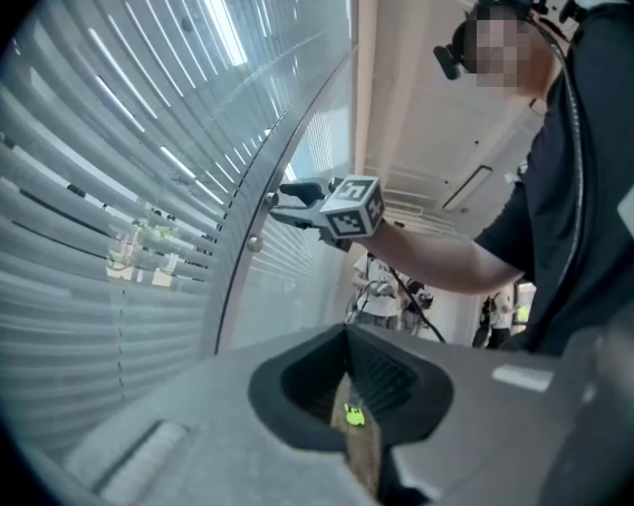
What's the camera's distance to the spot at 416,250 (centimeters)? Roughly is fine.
Around 29 centimeters.

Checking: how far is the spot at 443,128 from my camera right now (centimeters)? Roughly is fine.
It's roughly 175 centimeters from the lens.

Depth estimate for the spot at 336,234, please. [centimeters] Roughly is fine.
About 26 centimeters.

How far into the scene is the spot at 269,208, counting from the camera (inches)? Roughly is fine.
It's about 13 inches away.

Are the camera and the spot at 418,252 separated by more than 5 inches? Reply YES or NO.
YES

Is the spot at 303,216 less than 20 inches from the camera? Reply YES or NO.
YES

